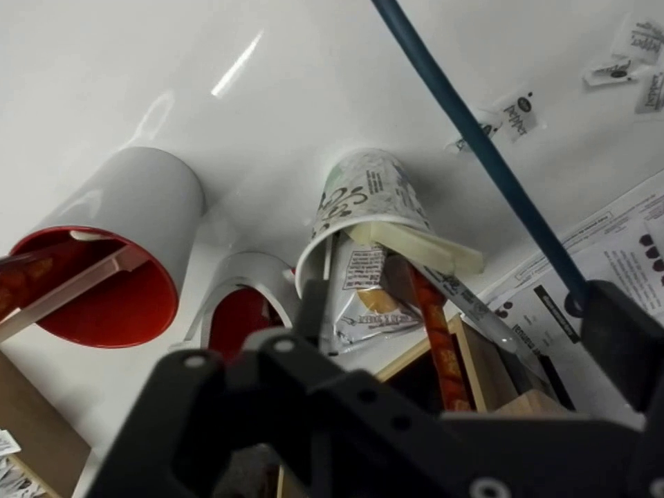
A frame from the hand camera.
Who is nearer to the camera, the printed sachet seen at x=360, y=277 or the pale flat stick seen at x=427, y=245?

pale flat stick

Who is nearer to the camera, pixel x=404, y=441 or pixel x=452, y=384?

pixel x=404, y=441

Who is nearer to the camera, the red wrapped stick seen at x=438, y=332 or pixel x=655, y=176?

red wrapped stick seen at x=438, y=332

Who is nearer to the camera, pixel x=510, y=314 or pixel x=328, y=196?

pixel x=328, y=196

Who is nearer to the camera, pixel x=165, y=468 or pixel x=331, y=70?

pixel x=165, y=468

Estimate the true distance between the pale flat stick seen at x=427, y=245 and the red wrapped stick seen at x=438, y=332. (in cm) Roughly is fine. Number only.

6

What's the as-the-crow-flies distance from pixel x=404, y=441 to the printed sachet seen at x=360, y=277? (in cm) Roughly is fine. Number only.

21

